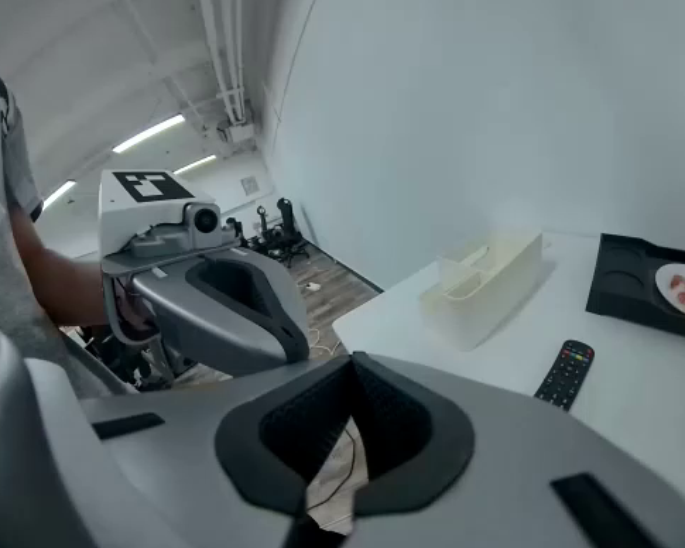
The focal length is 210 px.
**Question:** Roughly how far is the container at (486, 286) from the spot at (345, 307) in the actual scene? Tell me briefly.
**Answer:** Best guess: 174.6 cm.

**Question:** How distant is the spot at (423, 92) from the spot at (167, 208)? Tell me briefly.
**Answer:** Roughly 84.8 cm.

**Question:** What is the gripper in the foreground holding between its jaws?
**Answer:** It doesn't appear to be holding anything.

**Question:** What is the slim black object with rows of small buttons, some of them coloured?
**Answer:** It is a remote control.

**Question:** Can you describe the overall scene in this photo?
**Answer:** A grey gripper with black-lined jaws is in the foreground, beside a white table against a pale wall, with a cream bin, a remote control and a black tray on the table. On the left, a person's arm reaches into a second, similar gripper that has a camera and a black-and-white marker on top. Behind them is a room with a wood-look floor, some black equipment and bright ceiling lights.

